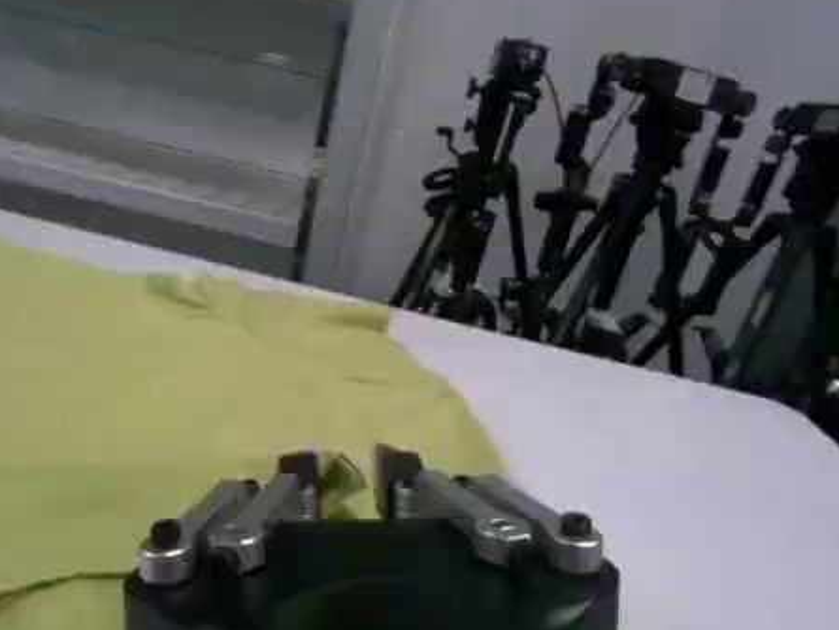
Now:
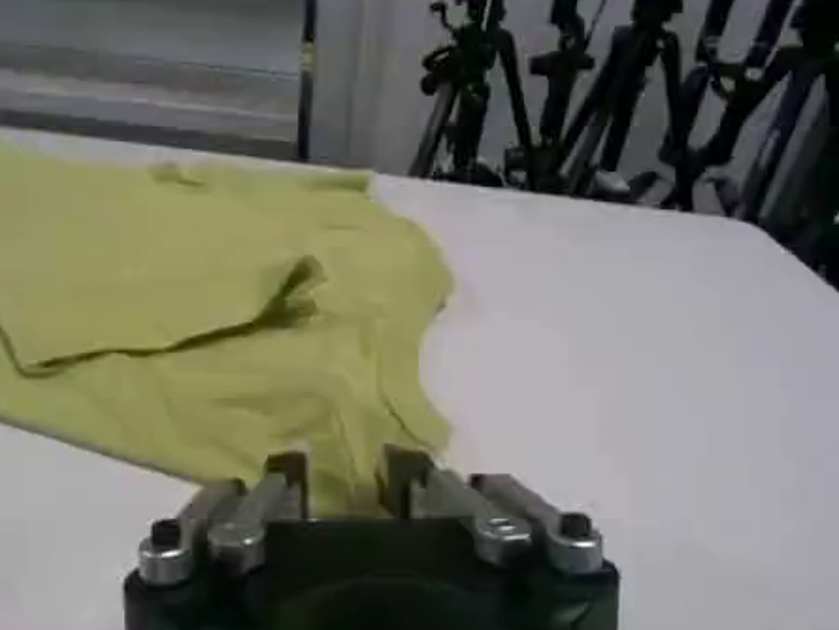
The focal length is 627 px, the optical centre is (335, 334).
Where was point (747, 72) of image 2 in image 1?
[734, 230]
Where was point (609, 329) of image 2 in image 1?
[693, 560]
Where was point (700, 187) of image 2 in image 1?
[687, 334]
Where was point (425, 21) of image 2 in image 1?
[430, 142]
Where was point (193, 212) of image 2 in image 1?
[192, 344]
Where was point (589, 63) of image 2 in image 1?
[592, 205]
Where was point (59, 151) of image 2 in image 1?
[40, 245]
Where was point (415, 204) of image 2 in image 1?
[438, 350]
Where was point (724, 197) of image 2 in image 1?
[710, 346]
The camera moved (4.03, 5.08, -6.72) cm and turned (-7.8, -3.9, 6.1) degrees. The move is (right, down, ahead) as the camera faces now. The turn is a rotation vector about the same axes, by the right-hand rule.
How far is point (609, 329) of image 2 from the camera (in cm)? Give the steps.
Same point in image 1: (693, 560)
Lens distortion: small
With the camera's turn undone = (693, 560) rotated by (7.8, 3.9, -6.1) degrees = (756, 434)
Disparity in x = 756 − 609 = 147 px
Pixels from centre = 756 − 335 = 421 px
Depth = (focal length × move right − pixels from centre × move ahead) ÷ disparity = (627 × 4.03 − 421 × (-6.72)) ÷ 147 = (2526.81 − (-2829.12)) ÷ 147 = 5355.93 ÷ 147 = 36.4 cm
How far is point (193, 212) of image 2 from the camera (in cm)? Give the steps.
Same point in image 1: (192, 344)
Lens distortion: small
With the camera's turn undone = (192, 344) rotated by (7.8, 3.9, -6.1) degrees = (233, 272)
Disparity in y = 272 − 212 = 60 px
Pixels from centre = 272 − 334 = -62 px
Depth = (focal length × move down − pixels from centre × move ahead) ÷ disparity = (627 × 5.08 − (-62) × (-6.72)) ÷ 60 = (3185.16 − 416.64) ÷ 60 = 2768.52 ÷ 60 = 46.1 cm
